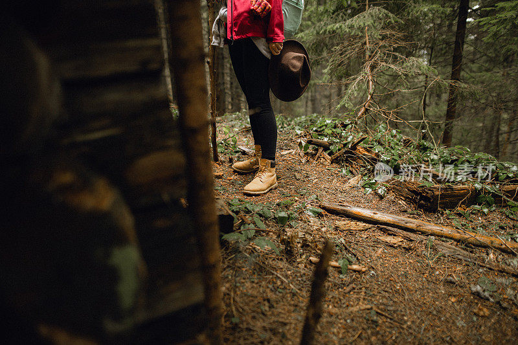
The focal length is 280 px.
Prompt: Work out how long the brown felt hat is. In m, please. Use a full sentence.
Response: The true length of the brown felt hat, not its pixel size, is 0.35 m.

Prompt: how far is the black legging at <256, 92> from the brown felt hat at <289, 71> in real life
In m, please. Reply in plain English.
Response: Straight-line distance, the brown felt hat at <289, 71> to the black legging at <256, 92>: 0.23 m.

